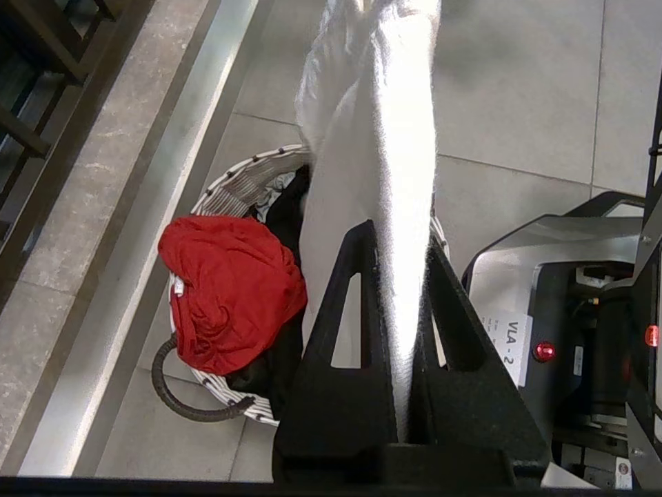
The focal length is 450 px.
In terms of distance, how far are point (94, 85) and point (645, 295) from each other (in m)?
0.806

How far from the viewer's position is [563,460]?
59.6 centimetres

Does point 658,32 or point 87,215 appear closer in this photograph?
point 87,215

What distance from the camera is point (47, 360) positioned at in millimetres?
618

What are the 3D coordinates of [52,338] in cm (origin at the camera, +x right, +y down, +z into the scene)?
(-38.7, 12.5, 62.8)

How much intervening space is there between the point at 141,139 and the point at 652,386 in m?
0.749

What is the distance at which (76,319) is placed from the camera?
660mm

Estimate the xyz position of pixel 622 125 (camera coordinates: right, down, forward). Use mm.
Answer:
(663, -280, 988)

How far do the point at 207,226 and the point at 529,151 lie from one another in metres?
0.745

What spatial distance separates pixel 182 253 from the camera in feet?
1.801

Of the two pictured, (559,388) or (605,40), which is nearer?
(559,388)

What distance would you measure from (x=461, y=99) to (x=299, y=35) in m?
0.418

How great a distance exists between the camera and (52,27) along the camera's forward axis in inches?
25.28

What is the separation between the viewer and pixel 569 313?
63.8cm

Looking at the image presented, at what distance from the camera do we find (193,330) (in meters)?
0.559

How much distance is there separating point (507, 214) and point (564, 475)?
52.6 centimetres

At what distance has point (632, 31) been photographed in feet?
3.511

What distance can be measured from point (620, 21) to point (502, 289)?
2.886ft

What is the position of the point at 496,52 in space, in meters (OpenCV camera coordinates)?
(0.395, -0.468, 1.056)

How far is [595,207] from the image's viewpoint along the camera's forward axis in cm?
69.4

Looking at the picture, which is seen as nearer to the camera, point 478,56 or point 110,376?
point 110,376
